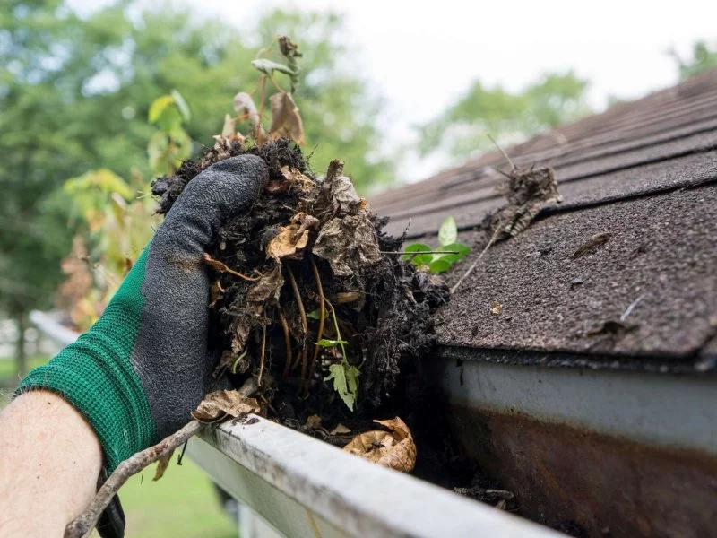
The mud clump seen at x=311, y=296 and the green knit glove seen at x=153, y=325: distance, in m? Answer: 0.079
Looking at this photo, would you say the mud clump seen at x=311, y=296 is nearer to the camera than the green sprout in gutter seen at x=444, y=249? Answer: Yes.
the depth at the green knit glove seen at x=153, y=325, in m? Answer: 0.403
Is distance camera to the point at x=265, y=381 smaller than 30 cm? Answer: No.
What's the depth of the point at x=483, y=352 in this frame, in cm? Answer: 35.6
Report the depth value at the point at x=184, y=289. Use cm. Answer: 40.8
